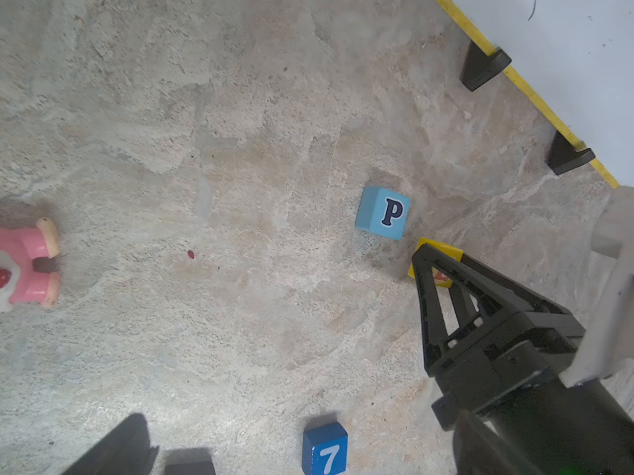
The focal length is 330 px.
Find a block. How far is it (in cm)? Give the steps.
Position in the image: (325, 439)
Opposite edges: (302, 452), (347, 452)
Size in pixels = 347 - 302 = 45 px
True size: about 3.3 cm
Depth = focal length * true size / size in pixels = 330 * 3.3 / 45 = 24.2 cm
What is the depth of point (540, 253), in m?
0.332
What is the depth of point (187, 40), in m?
0.171
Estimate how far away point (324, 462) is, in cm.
23.1
